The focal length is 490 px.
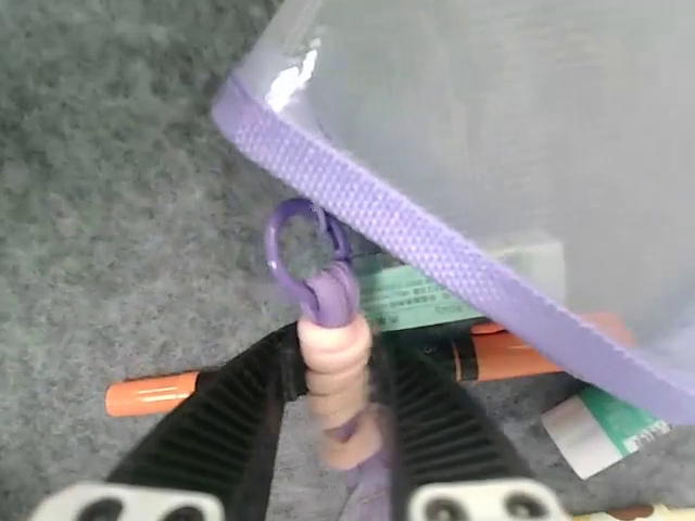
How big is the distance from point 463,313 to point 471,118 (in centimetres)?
4.6

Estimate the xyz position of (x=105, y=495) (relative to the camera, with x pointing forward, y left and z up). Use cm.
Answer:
(7.1, 3.7, -3.4)

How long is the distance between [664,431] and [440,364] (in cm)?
6.2

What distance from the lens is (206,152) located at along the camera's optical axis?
116 mm

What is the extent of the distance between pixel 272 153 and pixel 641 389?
0.272 feet

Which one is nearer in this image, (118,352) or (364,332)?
(364,332)

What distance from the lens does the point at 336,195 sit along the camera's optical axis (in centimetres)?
8.5

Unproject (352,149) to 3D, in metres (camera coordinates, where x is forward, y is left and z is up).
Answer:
(0.116, 0.001, 0.027)

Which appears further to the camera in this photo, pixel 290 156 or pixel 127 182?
pixel 127 182

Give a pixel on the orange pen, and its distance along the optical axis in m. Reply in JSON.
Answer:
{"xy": [153, 394], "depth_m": 0.132}

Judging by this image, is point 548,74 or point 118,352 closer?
point 548,74

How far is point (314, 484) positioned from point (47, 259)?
10.1 cm

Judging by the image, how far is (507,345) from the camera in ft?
0.419

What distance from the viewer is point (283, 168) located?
8.3 centimetres

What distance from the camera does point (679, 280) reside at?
133 millimetres

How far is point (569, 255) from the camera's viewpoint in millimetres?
129

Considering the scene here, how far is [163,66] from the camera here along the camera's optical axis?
0.356 feet

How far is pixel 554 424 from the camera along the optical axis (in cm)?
14.1
